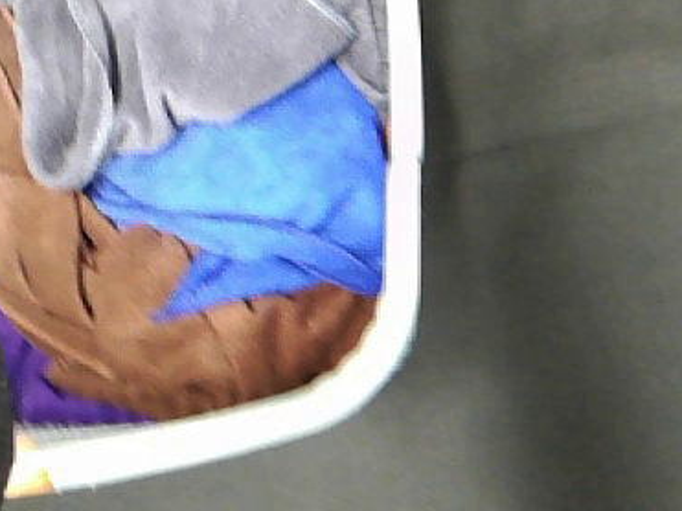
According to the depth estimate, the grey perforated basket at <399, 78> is 32.2 centimetres from the camera.
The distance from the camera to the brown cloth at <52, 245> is 44.5 centimetres.
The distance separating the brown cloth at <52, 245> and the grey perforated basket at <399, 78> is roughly 21.0 centimetres.
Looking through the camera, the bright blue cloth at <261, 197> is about 42.0 centimetres away.
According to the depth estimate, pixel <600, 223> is 46.1 centimetres from the camera.
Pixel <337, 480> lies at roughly 46.2 centimetres from the camera.
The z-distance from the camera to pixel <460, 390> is 45.9 centimetres.
